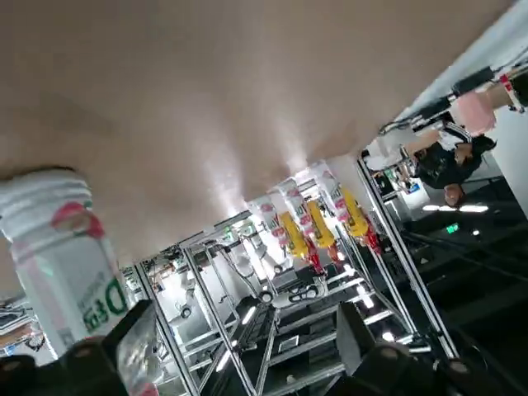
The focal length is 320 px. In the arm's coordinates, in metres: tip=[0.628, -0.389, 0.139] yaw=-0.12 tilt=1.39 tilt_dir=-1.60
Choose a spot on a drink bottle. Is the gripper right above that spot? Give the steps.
Drink bottle: pixel (65, 256)
Spot straight below the gripper: (129, 58)
Error right in the image ≈ -0.113 m
Error up in the image ≈ -0.067 m
Image right, in the arm's axes = (cos(yaw), sin(yaw)) = (cos(-0.12), sin(-0.12)) = (0.993, -0.120)
Image up, in the arm's axes = (-sin(yaw), cos(yaw)) = (0.120, 0.993)
Move = error right · image right + error up · image up = -0.113 · (0.993, -0.120) + (-0.067) · (0.120, 0.993) = (-0.120, -0.053) m
Target = tip + move = (0.628, -0.389) + (-0.120, -0.053) = (0.508, -0.442) m
Distance to move = √((-0.120)² + (-0.053)²) = 0.131 m
Lined up (within 0.02 m)? 0.131 ≥ 0.02, so no
